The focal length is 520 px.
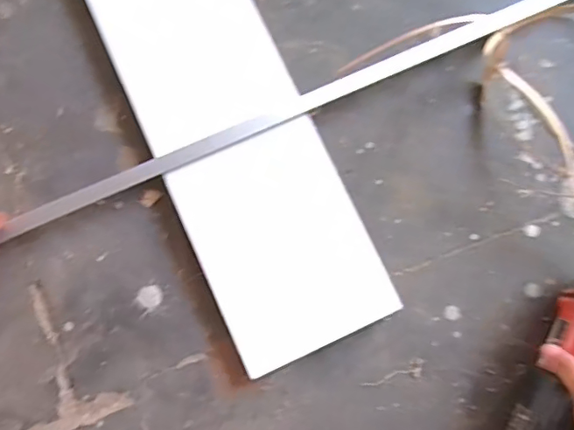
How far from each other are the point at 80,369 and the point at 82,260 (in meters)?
0.112

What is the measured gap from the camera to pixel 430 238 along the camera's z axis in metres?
0.589

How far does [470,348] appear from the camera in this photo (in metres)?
0.575

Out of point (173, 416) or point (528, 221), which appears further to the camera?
point (528, 221)

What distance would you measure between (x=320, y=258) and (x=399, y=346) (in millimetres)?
123

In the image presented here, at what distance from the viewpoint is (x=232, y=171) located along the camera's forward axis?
0.558 m

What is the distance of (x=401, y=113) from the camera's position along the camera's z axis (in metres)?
0.598

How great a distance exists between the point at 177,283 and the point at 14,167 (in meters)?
0.223

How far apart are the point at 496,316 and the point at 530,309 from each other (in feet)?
0.122

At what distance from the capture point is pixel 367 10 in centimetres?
61.1

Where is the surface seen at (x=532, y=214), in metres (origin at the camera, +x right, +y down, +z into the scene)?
(0.268, -0.002, 0.598)

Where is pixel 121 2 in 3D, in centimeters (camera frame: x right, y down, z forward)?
(-19.0, -24.4, 56.7)

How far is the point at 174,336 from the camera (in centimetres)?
54.9

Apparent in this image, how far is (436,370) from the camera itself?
56.6 cm

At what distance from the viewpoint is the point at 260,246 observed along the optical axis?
55.8cm

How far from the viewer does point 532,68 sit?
2.026ft

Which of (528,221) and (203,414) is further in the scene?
(528,221)

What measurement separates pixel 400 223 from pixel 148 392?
1.062 ft

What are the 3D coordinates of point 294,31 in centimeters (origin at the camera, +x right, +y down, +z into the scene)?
(0.8, -21.7, 60.0)

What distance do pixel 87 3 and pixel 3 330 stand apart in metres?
0.375

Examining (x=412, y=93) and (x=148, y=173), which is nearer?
(x=148, y=173)
